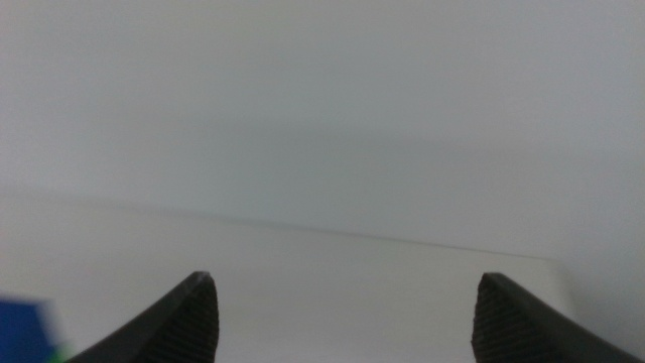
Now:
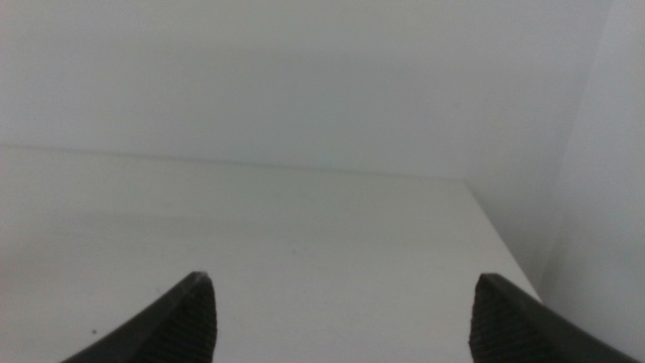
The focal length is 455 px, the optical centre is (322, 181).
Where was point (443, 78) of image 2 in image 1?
[542, 168]
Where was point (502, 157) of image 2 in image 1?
[603, 244]
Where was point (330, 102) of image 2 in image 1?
[418, 187]
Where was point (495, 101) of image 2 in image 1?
[599, 191]
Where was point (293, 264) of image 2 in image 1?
out of view
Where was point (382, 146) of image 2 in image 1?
[471, 228]
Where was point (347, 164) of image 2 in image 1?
[433, 242]
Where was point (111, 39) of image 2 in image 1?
[212, 131]
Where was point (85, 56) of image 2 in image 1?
[189, 145]
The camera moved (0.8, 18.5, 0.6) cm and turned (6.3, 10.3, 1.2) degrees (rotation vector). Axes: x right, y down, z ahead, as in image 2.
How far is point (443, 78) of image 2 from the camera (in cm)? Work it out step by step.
Match in image 1: (542, 168)
Lens distortion: small
Without the rotation = (542, 168) rotated by (-6.3, -10.3, -1.2) degrees = (449, 214)
Disparity in y = 214 - 78 = 136 px
Pixels from centre = 214 - 181 = 33 px
Depth = (focal length · move down - pixels from centre · move ahead) / disparity = (455 · 18.5 - 33 · 0.6) / 136 = (8417.5 - 19.8) / 136 = 8397.7 / 136 = 61.7 cm
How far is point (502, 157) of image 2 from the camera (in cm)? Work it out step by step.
Match in image 1: (603, 244)
Lens distortion: small
Without the rotation = (603, 244) rotated by (-6.3, -10.3, -1.2) degrees = (506, 283)
Disparity in y = 283 - 157 = 126 px
Pixels from centre = 283 - 181 = 102 px
Depth = (focal length · move down - pixels from centre · move ahead) / disparity = (455 · 18.5 - 102 · 0.6) / 126 = (8417.5 - 61.2) / 126 = 8356.3 / 126 = 66.3 cm
